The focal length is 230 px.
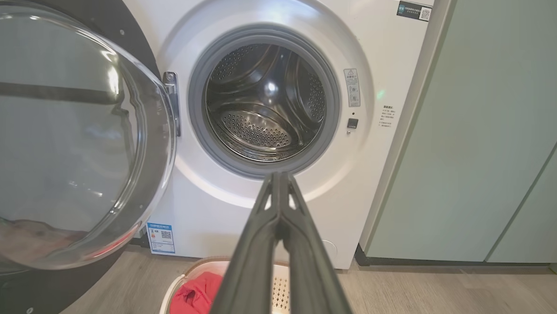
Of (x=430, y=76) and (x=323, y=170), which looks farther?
(x=323, y=170)

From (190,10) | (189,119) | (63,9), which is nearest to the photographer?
(63,9)

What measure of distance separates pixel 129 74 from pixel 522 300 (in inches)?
47.60

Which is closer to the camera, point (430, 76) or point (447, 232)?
point (430, 76)

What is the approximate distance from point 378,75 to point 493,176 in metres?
0.433

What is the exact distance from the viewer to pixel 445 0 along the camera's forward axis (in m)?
0.417

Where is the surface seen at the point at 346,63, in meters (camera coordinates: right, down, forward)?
(0.138, -0.191, 0.470)

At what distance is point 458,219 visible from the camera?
0.641 meters

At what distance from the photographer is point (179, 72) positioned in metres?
0.490

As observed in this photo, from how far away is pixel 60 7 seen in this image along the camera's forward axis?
9.95 inches

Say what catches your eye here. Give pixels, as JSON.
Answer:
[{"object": "drum", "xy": [264, 101]}]

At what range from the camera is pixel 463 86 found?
47.6 cm

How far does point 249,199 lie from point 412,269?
61.9 cm

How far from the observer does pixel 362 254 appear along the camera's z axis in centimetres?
74.4

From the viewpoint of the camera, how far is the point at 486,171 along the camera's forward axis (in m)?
0.571

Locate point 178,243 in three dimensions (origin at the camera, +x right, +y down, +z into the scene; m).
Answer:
(-0.286, 0.248, 0.683)

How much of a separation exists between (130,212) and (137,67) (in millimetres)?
212

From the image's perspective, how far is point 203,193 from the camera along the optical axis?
0.601 metres
